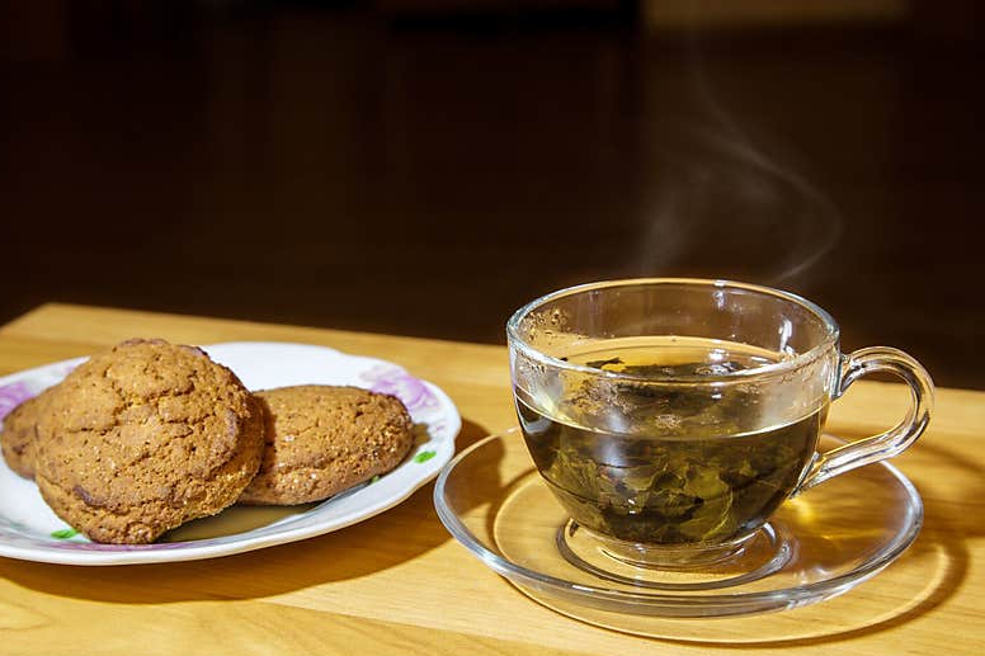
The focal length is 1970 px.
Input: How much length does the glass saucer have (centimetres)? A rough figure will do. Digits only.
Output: 13
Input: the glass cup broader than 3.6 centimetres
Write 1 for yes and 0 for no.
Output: 1
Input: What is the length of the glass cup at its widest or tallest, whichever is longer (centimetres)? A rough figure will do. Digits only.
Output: 11
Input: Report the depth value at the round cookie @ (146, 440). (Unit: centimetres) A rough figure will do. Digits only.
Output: 56
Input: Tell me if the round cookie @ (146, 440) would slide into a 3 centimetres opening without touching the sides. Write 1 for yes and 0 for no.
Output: 0
